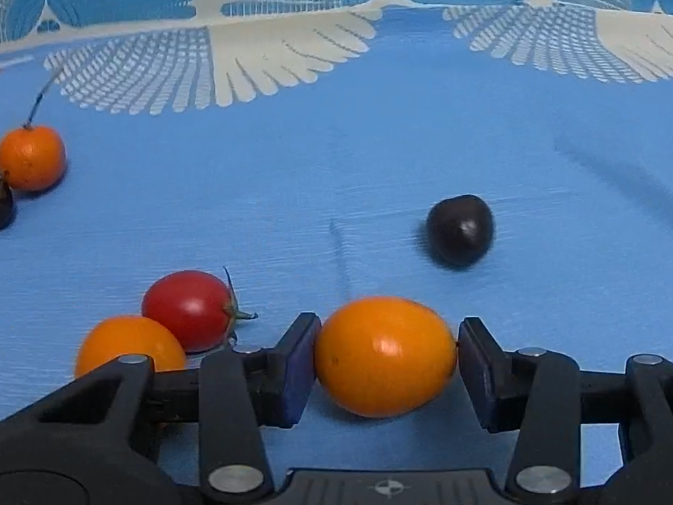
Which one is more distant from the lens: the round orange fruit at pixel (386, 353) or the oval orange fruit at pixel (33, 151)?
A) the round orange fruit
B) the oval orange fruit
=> B)
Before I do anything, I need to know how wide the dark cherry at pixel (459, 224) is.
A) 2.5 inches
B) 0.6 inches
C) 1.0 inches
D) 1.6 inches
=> C)
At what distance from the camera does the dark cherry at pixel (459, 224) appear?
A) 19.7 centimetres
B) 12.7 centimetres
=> A)
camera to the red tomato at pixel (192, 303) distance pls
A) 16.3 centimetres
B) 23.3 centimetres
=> A)
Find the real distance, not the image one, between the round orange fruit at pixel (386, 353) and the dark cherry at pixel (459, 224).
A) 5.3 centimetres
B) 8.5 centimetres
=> B)
